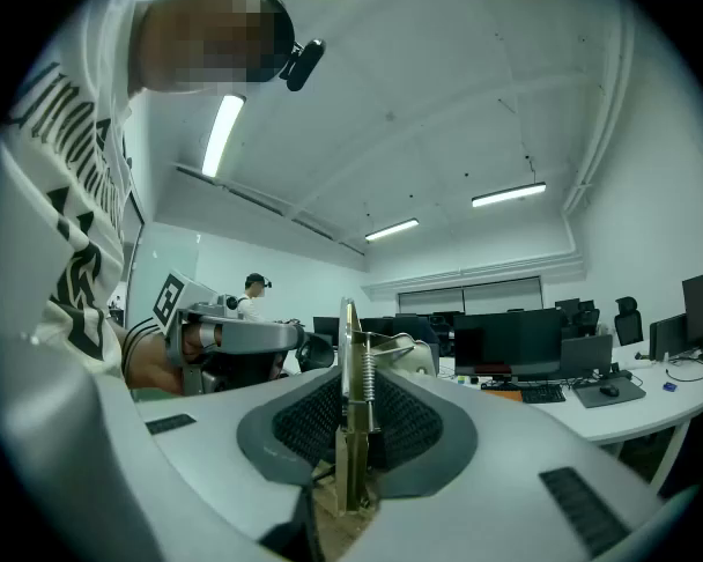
Who is nearer to the camera, point x=248, y=360 or point x=408, y=294? -> point x=248, y=360
Which is nearer to the camera, would you say: point x=324, y=249 or point x=368, y=201? -> point x=368, y=201
Say the depth of point x=316, y=220. Give it in m. -> around 4.19 metres
Camera-to-point x=430, y=274 range, in m? -> around 3.72 metres
